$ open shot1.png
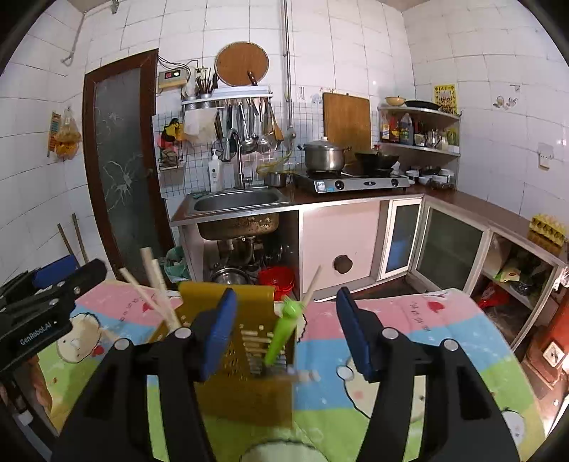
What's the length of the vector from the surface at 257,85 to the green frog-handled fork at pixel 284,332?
152.4 cm
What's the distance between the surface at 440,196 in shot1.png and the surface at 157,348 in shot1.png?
159.9 cm
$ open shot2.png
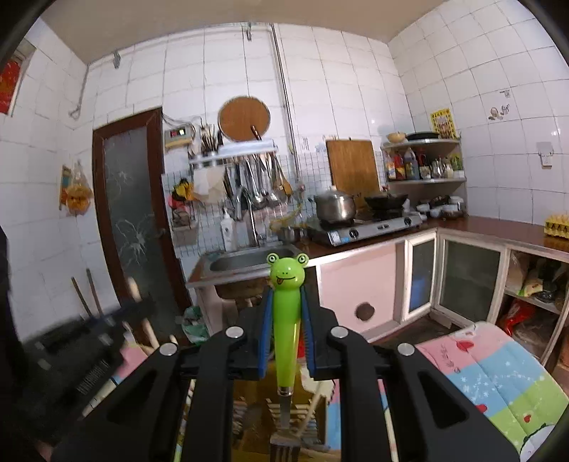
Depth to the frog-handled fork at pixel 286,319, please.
10.8 cm
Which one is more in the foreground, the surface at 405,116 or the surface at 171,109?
The surface at 171,109
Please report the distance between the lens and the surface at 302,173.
152.2 cm
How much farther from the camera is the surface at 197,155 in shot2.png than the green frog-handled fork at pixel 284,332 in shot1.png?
107.3 cm
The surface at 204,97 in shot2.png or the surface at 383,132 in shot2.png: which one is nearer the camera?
The surface at 204,97 in shot2.png
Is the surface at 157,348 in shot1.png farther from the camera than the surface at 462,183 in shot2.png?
Nope
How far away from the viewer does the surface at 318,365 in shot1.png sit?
27.2 cm
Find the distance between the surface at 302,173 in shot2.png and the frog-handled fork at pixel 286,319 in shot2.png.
149.5 cm
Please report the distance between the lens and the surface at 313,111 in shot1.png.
141.1 cm
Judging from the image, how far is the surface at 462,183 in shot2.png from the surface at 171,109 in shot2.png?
236.7 cm
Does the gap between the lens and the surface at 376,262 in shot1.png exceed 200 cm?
Nope
